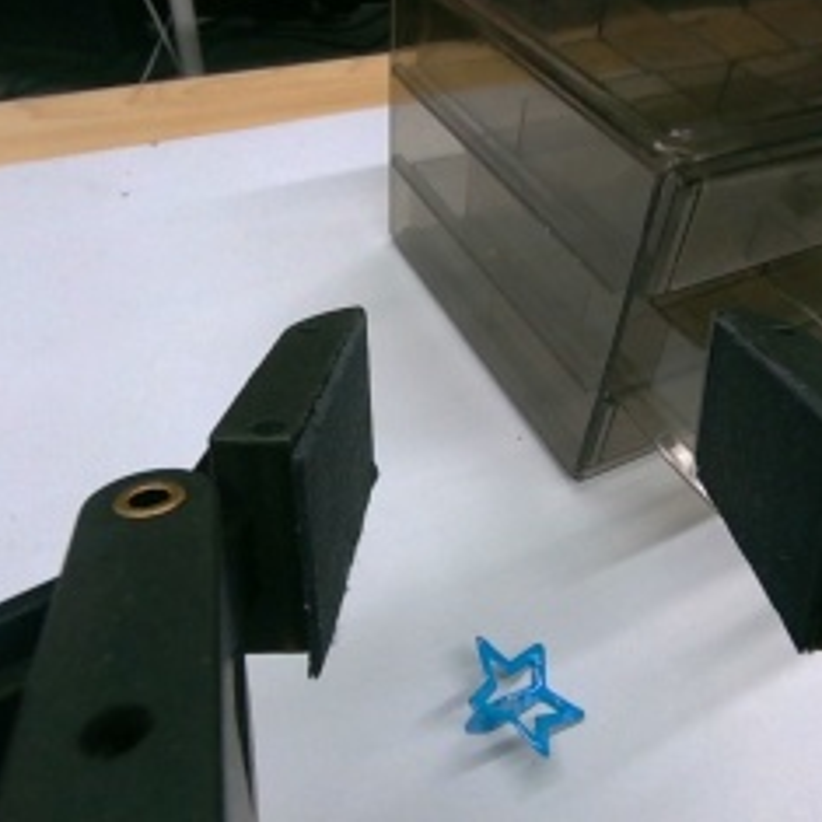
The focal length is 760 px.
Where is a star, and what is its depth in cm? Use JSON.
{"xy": [526, 694], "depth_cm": 18.0}
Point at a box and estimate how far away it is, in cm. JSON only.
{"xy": [799, 211], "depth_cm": 18.2}
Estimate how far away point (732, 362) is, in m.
0.102
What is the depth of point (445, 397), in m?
0.251
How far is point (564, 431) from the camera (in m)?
0.221
